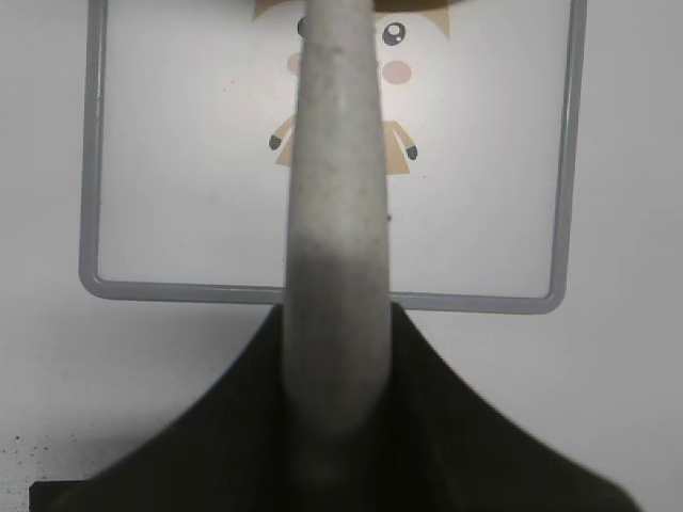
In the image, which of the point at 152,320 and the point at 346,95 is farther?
the point at 152,320

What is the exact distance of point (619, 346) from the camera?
264 mm

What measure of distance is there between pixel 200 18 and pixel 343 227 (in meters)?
0.188

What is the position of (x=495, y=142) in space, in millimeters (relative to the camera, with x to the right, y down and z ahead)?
(72, -44, 248)

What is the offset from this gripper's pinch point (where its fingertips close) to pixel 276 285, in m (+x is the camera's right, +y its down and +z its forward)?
(-0.030, -0.003, 0.122)

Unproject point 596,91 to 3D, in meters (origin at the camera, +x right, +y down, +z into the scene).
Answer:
(0.121, -0.070, 0.254)

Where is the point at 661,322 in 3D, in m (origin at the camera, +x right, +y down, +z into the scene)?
(0.159, 0.043, 0.265)

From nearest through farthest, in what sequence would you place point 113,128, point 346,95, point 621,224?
point 346,95, point 113,128, point 621,224

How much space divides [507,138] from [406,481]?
0.653ft

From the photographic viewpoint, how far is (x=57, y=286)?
0.239 metres

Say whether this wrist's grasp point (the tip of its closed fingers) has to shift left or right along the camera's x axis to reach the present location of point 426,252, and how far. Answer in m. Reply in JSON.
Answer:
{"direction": "right", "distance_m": 0.040}

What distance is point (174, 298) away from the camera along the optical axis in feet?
0.789

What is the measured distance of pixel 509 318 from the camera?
259mm

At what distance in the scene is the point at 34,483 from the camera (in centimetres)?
24.2

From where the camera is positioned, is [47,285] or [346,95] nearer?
[346,95]

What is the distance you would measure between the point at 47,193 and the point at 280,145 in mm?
106

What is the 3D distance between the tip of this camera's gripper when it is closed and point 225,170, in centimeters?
13.9

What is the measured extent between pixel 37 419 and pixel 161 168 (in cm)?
12.9

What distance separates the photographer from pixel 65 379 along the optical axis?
24.2 centimetres

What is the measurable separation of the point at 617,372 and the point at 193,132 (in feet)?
0.776

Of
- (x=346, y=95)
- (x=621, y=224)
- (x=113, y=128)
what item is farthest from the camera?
(x=621, y=224)

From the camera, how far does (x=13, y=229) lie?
236mm

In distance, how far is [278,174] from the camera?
24.0 cm

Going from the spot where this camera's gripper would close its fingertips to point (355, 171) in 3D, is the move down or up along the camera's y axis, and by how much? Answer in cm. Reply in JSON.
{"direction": "up", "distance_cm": 3.6}

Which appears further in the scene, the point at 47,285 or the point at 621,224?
the point at 621,224

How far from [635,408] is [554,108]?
156 millimetres

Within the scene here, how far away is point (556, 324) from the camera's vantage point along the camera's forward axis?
26.1 centimetres
